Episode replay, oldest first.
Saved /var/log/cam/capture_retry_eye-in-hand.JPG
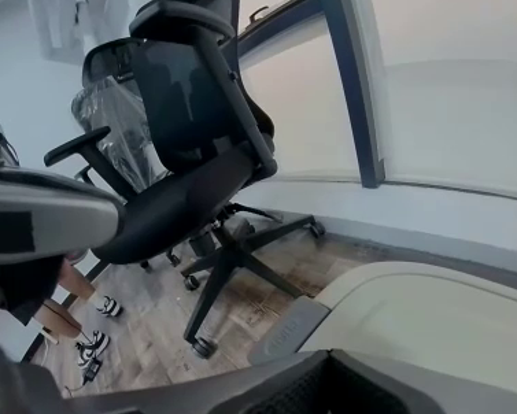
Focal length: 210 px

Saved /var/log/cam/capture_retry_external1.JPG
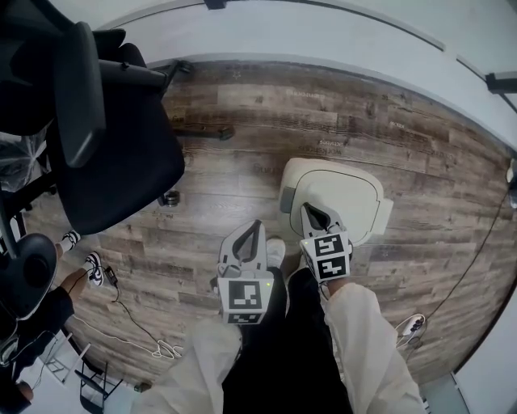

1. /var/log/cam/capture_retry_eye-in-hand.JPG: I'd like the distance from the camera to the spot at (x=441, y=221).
Approximately 49.3 cm.
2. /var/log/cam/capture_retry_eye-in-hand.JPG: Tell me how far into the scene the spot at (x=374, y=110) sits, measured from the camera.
Approximately 74.4 cm.
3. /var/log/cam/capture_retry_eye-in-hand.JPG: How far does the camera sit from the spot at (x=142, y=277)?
Approximately 135.1 cm.
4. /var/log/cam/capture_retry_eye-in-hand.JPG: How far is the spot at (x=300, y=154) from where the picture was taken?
Approximately 118.2 cm.
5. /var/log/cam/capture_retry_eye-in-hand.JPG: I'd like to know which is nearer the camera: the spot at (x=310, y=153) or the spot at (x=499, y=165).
The spot at (x=499, y=165).
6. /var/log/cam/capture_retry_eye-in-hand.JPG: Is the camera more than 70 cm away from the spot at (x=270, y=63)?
Yes.
